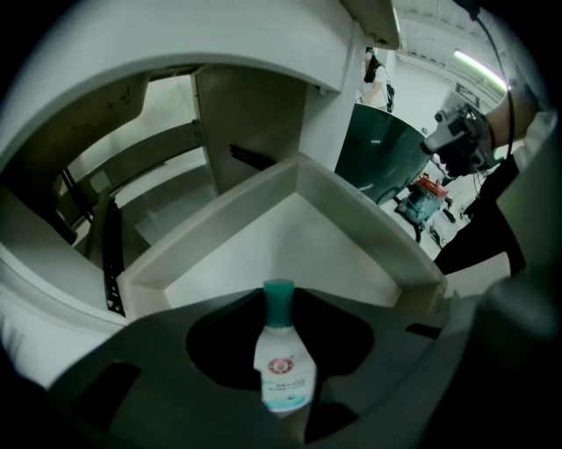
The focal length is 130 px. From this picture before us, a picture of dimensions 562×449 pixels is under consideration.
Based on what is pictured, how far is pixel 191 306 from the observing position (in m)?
0.060

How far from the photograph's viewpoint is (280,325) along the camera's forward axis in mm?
92

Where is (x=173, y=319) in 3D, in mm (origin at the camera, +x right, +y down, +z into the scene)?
(-53, 47, 47)

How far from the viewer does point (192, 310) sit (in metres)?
0.057

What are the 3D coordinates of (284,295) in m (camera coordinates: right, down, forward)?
(0.003, 0.055, 0.095)

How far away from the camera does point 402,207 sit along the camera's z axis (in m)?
0.918

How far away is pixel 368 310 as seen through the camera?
2.12 inches

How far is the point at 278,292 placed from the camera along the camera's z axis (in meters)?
0.096

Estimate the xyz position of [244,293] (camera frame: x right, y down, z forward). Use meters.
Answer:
(-0.024, 0.048, 0.085)

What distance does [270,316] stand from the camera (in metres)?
0.094

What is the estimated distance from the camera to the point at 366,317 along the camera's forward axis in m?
0.049

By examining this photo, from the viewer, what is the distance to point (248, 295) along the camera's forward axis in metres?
0.082
